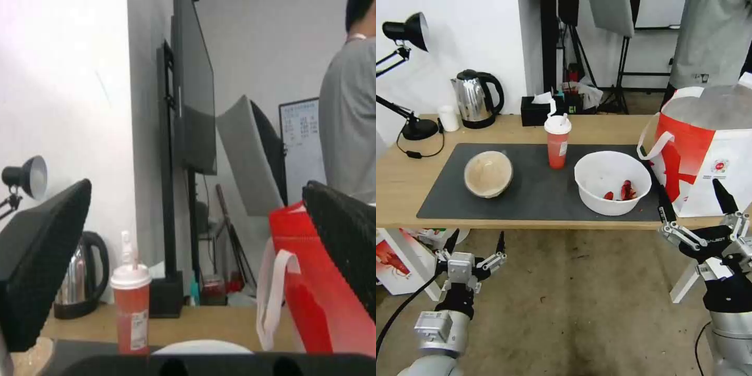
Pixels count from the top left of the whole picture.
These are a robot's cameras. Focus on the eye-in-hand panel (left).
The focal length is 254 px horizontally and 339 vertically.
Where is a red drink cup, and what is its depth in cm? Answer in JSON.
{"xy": [131, 307], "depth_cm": 51.7}
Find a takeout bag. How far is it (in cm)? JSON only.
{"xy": [311, 292], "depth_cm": 31.9}
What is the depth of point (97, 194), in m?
1.030
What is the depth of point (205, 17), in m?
3.150
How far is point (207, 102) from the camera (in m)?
1.502
